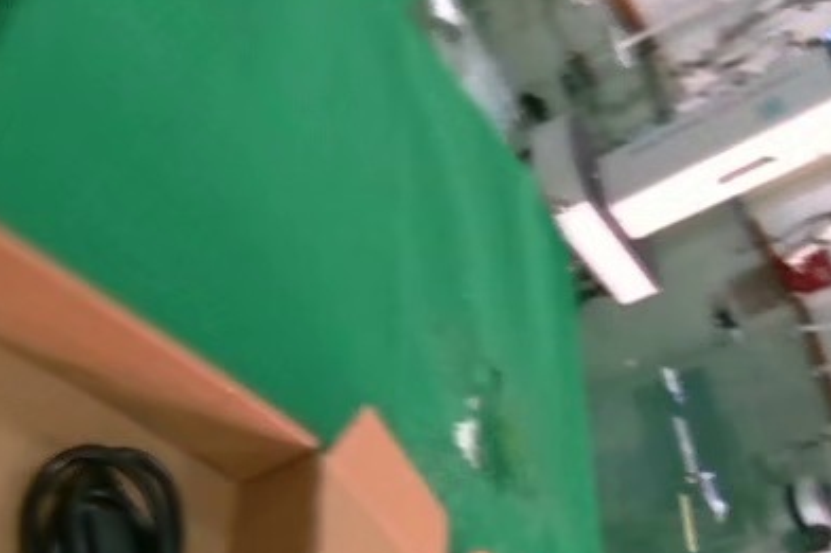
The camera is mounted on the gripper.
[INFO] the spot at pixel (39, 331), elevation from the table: 1.7 centimeters
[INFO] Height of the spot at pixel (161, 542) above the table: 2.0 centimeters
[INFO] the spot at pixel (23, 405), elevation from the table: 0.0 centimeters
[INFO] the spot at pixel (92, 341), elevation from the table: 2.8 centimeters
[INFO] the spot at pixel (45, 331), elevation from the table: 1.8 centimeters
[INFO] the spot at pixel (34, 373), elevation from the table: 0.0 centimeters
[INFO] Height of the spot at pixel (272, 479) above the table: 2.0 centimeters
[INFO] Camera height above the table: 27.4 centimeters
